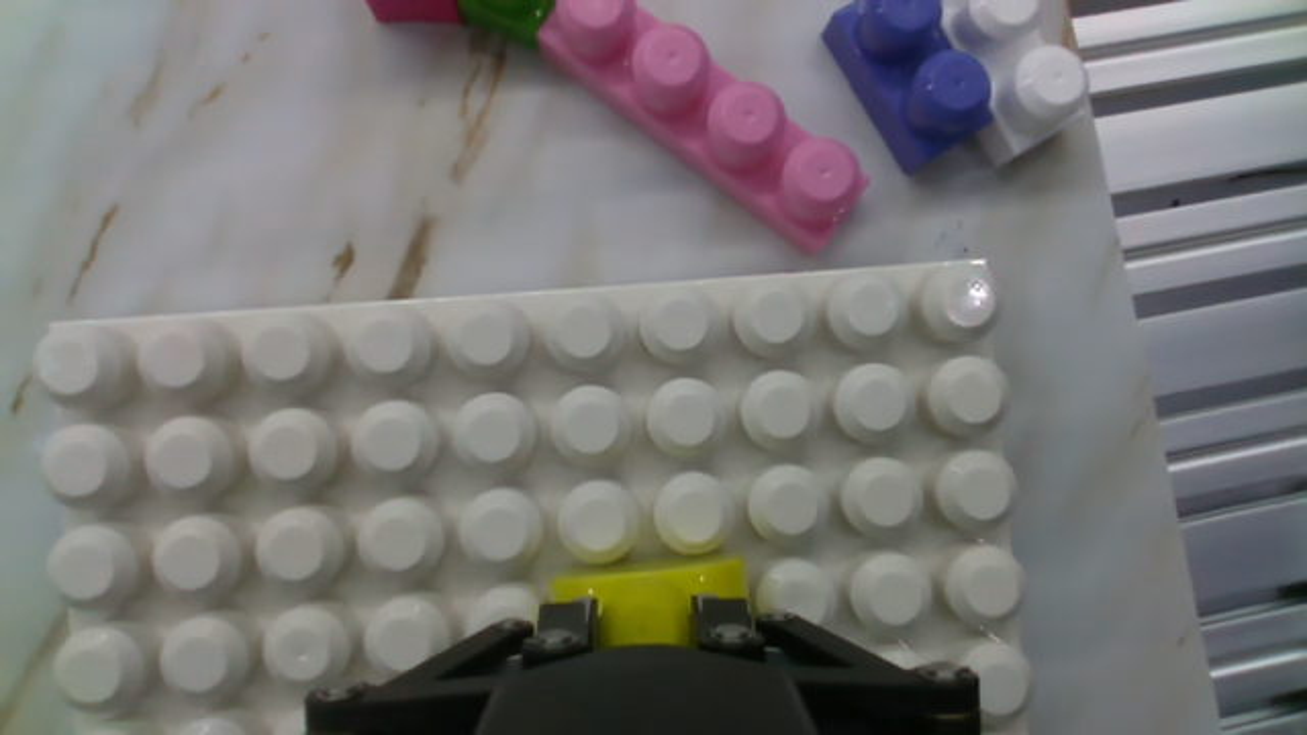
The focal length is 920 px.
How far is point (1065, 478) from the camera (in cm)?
35.1
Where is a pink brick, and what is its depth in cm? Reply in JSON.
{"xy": [638, 58], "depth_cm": 31.0}
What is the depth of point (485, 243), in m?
0.34
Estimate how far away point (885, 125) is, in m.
0.34
